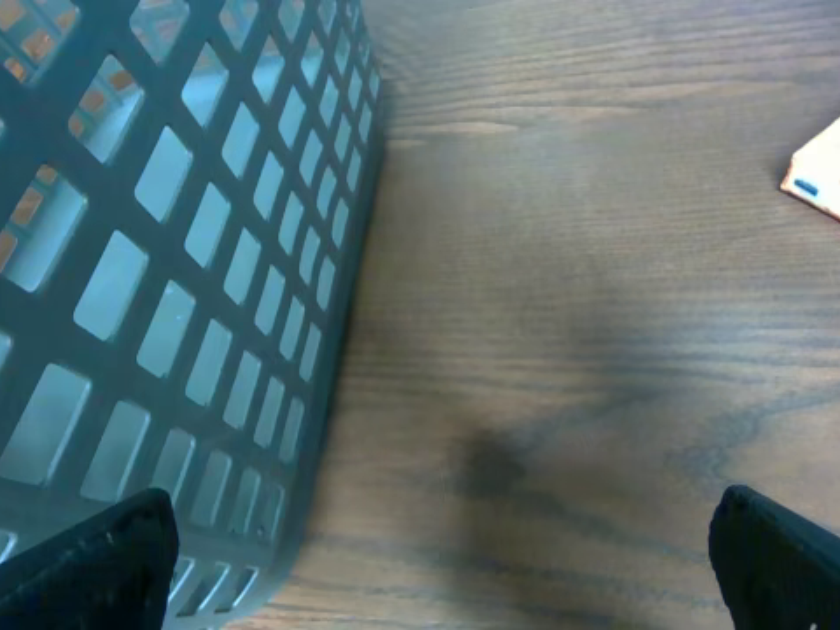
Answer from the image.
**Question:** Vertical offset of the basket at pixel (130, 151) w.r.t. gripper axis, gripper frame. No need to be exact. Tell me briefly.
**Answer:** Move 5 cm up.

**Question:** In image terms, is the basket at pixel (130, 151) left of the end effector?
**Answer:** yep

**Question:** What's the along-axis gap between the gripper tips and the basket at pixel (130, 151)? No need to be exact. Tell me briefly.
**Answer:** Roughly 7 cm ahead of the tips.

